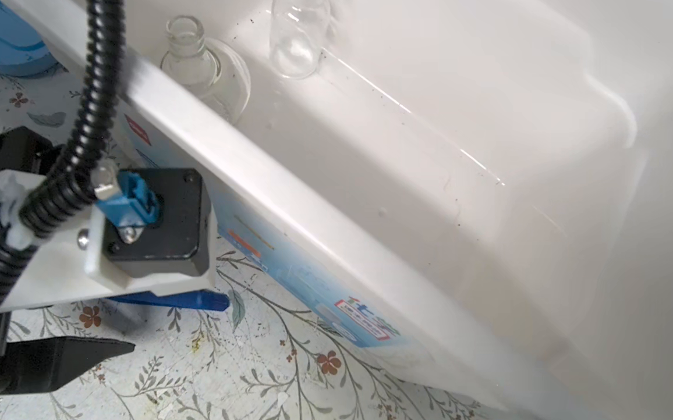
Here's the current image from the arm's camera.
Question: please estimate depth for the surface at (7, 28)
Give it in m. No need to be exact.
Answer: It's about 0.29 m away.

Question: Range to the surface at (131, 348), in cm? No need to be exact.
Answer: Depth: 21 cm.

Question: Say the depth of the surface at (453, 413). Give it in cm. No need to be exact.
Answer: 28 cm or so.

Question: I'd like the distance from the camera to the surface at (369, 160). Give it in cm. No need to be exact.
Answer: Close to 33 cm.

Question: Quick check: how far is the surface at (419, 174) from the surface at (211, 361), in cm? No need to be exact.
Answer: I'd say 21 cm.

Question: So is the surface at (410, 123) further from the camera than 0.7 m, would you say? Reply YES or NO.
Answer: NO

